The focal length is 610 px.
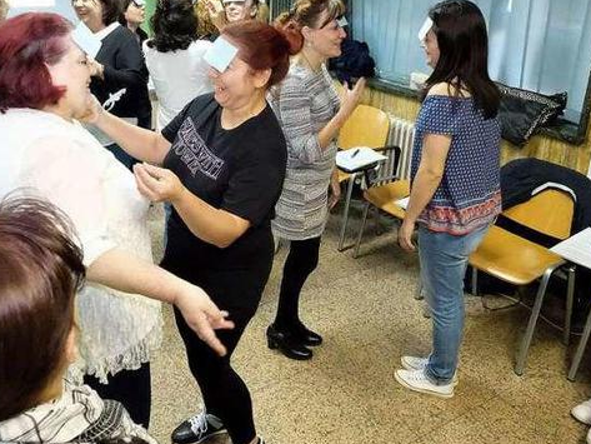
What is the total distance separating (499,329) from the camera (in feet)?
10.3

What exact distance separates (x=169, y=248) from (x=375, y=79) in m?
3.00

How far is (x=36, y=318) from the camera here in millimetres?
721

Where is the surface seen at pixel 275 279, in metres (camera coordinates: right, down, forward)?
(-0.12, 0.33, 3.48)

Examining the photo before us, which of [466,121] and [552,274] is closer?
[466,121]

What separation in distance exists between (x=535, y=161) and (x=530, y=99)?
0.40m

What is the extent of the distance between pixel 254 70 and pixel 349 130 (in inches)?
104

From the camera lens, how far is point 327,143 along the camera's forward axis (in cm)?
251

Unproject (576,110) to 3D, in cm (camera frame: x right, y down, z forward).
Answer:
(149, -59, 337)

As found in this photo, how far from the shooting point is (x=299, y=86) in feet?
8.10

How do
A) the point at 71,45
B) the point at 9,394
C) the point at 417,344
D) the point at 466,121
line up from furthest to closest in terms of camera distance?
the point at 417,344, the point at 466,121, the point at 71,45, the point at 9,394

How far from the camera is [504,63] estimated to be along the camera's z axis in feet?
12.1

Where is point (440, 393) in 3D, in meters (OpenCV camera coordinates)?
(0.60, 0.72, 2.59)

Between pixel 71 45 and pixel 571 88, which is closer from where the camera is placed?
pixel 71 45

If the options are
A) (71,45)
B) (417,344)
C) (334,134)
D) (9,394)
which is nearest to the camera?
(9,394)

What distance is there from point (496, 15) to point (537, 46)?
0.34 metres

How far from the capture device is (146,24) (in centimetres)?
715

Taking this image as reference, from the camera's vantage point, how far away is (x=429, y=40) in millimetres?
2102

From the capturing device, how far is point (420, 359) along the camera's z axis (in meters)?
2.76

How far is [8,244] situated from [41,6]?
6.57 m

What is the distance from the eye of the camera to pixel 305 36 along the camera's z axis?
2.44 m

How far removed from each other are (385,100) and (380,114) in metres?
0.31

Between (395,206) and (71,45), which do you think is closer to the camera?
(71,45)
